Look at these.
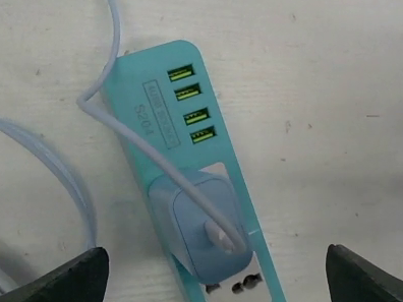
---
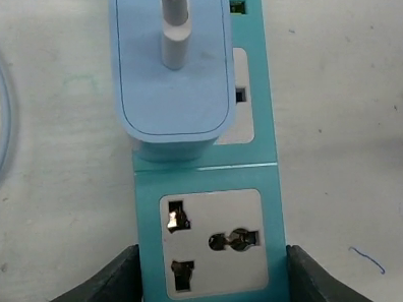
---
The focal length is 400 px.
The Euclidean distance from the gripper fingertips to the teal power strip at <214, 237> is 2 cm.
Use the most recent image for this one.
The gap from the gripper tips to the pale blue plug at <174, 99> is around 7 cm.
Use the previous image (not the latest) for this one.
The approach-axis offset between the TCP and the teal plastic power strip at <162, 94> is 8 cm.
